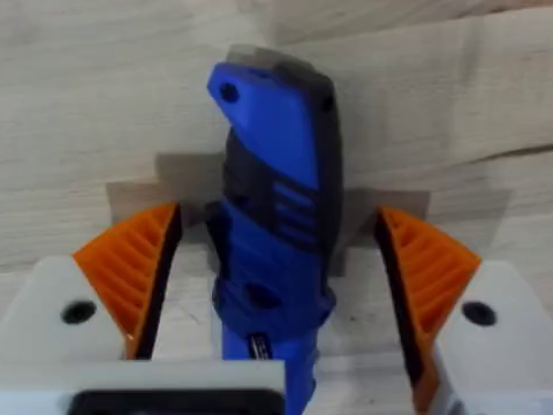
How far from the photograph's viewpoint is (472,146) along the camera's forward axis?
0.630 ft

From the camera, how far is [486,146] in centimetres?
19.2

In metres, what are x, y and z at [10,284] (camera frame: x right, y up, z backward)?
(-0.143, -0.041, -0.225)

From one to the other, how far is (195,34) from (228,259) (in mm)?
100

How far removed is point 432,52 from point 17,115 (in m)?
0.177

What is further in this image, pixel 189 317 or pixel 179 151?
pixel 189 317

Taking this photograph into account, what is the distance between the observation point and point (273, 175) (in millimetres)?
176

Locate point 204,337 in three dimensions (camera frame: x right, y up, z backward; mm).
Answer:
(-42, -76, -246)

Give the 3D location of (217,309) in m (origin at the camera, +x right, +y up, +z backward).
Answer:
(-0.028, -0.048, -0.198)

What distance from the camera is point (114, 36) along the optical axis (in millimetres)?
165

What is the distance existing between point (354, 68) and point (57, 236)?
16.4 cm

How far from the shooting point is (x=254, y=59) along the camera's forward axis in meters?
0.171

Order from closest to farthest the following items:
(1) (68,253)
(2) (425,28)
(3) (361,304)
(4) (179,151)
(2) (425,28) → (4) (179,151) → (1) (68,253) → (3) (361,304)

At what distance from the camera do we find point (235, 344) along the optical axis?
0.654ft

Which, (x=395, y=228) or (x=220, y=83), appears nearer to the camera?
(x=220, y=83)

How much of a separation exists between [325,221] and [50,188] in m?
0.130

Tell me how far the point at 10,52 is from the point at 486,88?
19.7 cm

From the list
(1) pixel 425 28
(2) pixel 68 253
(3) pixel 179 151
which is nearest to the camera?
(1) pixel 425 28

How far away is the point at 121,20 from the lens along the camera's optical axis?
0.163 m

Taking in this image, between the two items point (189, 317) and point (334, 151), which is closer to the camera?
point (334, 151)

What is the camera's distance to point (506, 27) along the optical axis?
0.167 m

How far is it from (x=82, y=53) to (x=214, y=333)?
0.162 m

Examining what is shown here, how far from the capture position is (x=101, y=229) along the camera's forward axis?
0.686 feet
